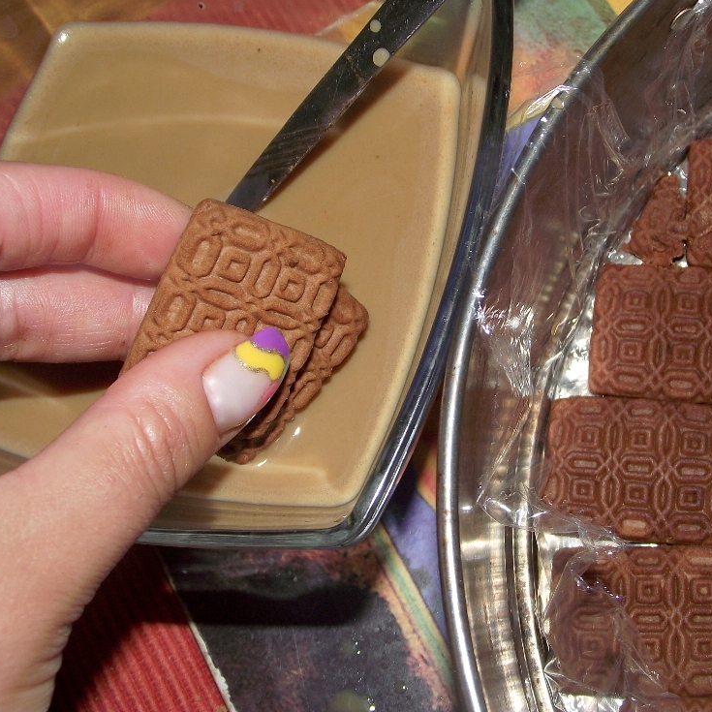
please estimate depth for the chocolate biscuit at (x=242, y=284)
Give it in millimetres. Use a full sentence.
Relative to the camera, the chocolate biscuit at (x=242, y=284) sits at a depth of 311 mm.
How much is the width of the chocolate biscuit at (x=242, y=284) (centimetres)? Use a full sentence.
Measured across, the chocolate biscuit at (x=242, y=284) comes to 4.6 cm.
